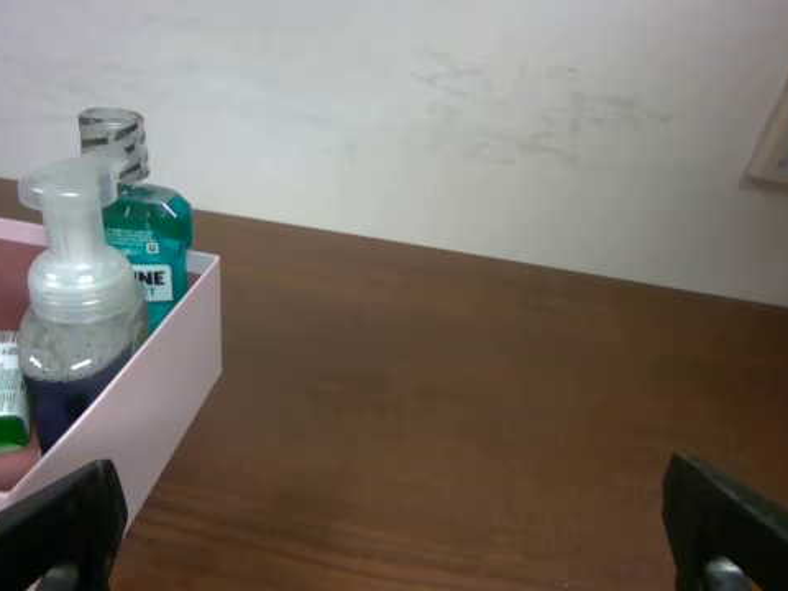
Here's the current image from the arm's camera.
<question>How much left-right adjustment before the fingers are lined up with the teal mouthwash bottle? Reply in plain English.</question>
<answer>From here, 12.8 centimeters to the left.</answer>
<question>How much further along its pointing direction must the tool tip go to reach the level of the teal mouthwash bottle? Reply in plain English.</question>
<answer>20.8 centimeters ahead.</answer>
